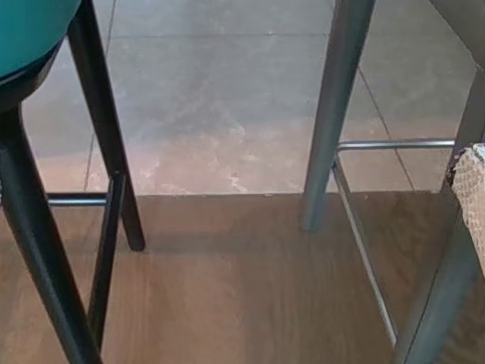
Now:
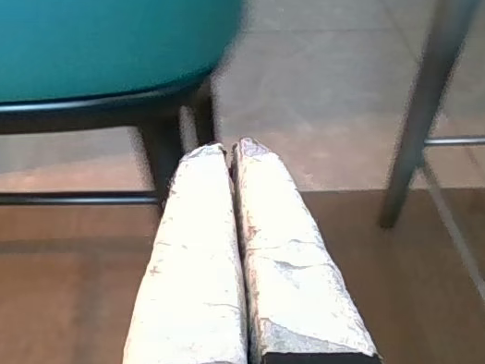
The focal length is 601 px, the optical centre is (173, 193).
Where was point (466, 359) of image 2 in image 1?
[370, 362]
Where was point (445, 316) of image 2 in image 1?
[355, 318]
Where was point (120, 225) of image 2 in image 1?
hidden
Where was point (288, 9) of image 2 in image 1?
[236, 13]
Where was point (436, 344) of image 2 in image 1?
[343, 346]
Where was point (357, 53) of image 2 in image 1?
[299, 57]
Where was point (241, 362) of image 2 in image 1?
on the gripper
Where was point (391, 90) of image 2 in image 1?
hidden
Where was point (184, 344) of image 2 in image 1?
on the gripper
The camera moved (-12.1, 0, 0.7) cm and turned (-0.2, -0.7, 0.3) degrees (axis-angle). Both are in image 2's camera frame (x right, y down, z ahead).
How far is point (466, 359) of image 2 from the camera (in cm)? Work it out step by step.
In image 1: (370, 362)
Lens distortion: small
Corrected for the turn = (370, 362) rotated by (0.2, 0.7, -0.3) degrees = (379, 359)
Parallax in x = 379 - 466 = -87 px
Pixels from centre = 379 - 173 = 206 px
Depth = (focal length · move right - pixels from centre · move ahead) / parallax = (601 · (-12.1) - 206 · 0.7) / (-87) = (-7272.1 - 144.2) / (-87) = -7416.3 / (-87) = 85.2 cm
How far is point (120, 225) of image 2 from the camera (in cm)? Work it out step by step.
In image 1: hidden, so can't triangulate
Depth ≈ 104.1 cm
